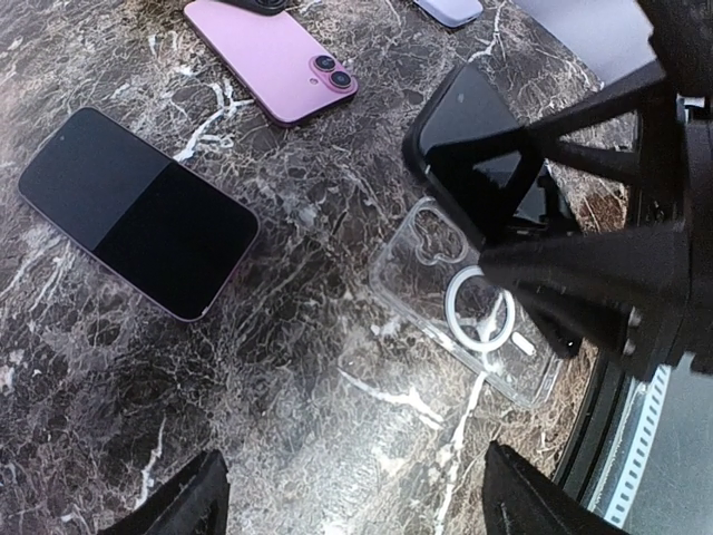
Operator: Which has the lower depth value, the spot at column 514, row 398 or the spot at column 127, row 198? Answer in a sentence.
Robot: The spot at column 514, row 398 and the spot at column 127, row 198 differ in depth, and the closer of them is the spot at column 127, row 198.
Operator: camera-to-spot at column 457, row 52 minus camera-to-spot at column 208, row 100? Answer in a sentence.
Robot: The camera's distance to the spot at column 457, row 52 is greater than its distance to the spot at column 208, row 100 by 8.3 cm.
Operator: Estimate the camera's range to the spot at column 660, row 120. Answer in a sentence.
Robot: The spot at column 660, row 120 has a depth from the camera of 11.3 cm.
